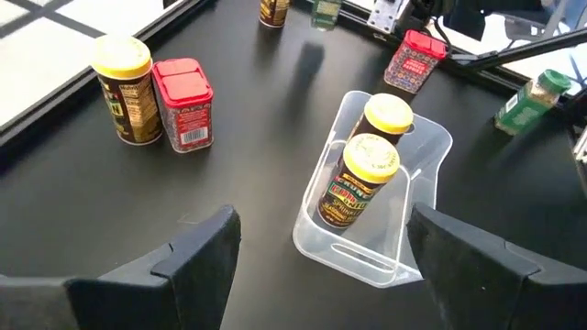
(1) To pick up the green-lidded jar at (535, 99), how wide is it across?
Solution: About 5.0 cm.
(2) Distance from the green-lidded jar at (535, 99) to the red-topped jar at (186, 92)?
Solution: About 51.4 cm.
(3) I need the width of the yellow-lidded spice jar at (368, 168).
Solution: About 4.3 cm.
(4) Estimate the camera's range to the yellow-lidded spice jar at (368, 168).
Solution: About 25.3 cm.
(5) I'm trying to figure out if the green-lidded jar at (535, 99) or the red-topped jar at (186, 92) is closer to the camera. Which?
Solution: The red-topped jar.
